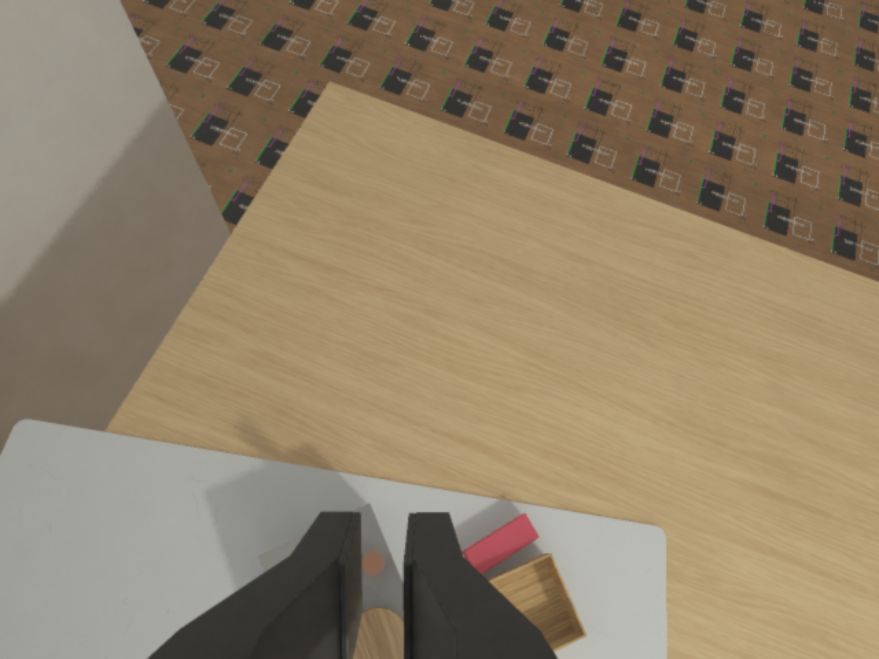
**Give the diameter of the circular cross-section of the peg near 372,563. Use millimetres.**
14

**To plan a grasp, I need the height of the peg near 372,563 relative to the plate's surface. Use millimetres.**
44

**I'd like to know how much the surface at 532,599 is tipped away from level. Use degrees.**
0

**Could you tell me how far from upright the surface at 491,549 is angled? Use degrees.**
90

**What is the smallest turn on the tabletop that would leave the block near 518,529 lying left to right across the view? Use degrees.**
30

